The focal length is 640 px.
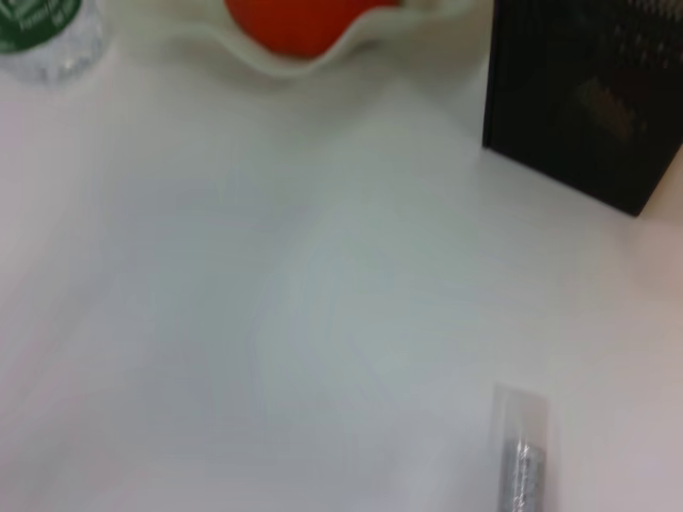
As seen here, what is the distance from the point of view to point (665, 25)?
17.7 cm

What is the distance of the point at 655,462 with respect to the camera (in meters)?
0.23

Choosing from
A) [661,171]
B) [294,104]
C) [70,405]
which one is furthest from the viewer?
[294,104]

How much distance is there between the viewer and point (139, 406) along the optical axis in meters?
0.27

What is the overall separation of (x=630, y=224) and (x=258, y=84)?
0.604ft

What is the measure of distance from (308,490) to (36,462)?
0.11 meters

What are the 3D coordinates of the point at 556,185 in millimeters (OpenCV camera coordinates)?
(89, -31, 278)

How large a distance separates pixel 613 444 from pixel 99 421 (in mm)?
198

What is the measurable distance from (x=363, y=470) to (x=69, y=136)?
218mm

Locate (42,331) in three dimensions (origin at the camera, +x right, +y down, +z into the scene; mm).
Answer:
(-134, 32, 284)

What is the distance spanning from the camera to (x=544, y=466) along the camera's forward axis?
0.767 ft

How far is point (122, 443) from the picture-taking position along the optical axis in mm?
260

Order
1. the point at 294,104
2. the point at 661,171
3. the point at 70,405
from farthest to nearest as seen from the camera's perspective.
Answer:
1. the point at 294,104
2. the point at 70,405
3. the point at 661,171

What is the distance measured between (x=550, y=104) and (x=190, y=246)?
163 mm

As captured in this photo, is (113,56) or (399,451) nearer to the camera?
(399,451)

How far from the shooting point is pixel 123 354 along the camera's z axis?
27.5 centimetres

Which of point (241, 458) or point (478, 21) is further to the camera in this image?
point (478, 21)

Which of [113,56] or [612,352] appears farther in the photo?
[113,56]

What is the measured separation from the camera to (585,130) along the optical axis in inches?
9.16

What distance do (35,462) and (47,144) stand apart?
15.4 cm

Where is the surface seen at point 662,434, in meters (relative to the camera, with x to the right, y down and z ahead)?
(0.112, 0.063, 0.232)

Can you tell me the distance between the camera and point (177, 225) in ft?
0.97

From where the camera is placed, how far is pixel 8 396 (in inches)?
10.82
